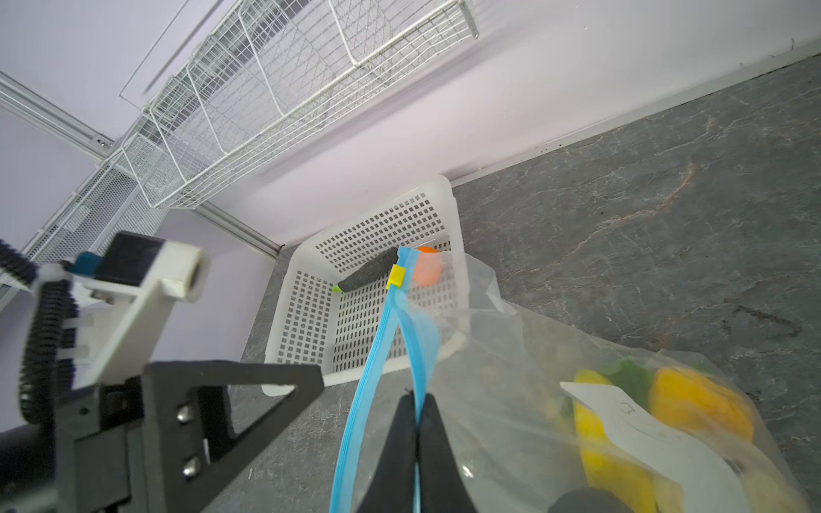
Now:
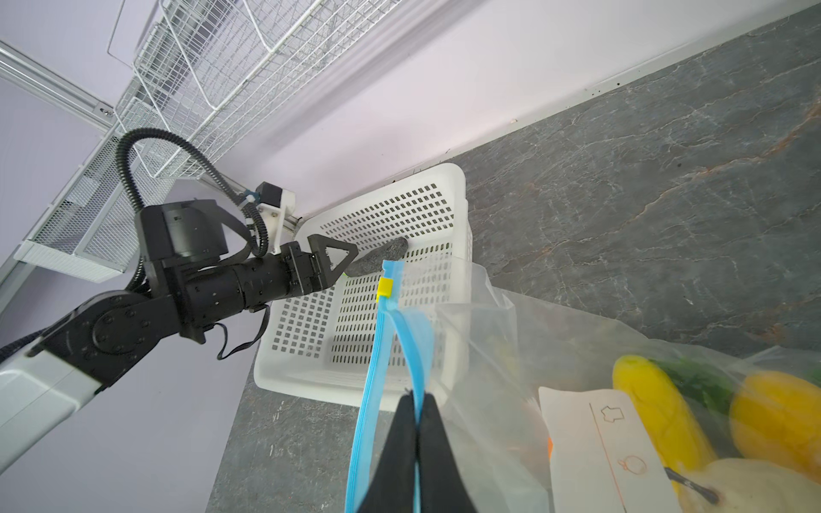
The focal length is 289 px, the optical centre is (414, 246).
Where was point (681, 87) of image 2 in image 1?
[603, 153]
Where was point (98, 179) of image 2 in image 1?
[89, 206]
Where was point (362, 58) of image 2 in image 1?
[353, 113]
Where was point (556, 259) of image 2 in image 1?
[512, 286]
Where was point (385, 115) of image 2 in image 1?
[370, 159]
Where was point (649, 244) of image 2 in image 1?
[581, 274]
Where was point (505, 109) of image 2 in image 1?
[472, 159]
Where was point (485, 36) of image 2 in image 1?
[455, 104]
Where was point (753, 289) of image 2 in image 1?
[650, 308]
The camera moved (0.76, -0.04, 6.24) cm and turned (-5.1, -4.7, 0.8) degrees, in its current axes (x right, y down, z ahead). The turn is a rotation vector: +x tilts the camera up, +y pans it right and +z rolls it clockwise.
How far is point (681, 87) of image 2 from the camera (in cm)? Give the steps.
In image 1: (603, 153)
Lens distortion: small, but non-square pixels can throw off triangulation
Estimated depth ≈ 33.3 cm
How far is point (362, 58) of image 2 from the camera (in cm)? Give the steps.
In image 1: (353, 113)
Lens distortion: small, but non-square pixels can throw off triangulation
Estimated depth ≈ 43.7 cm
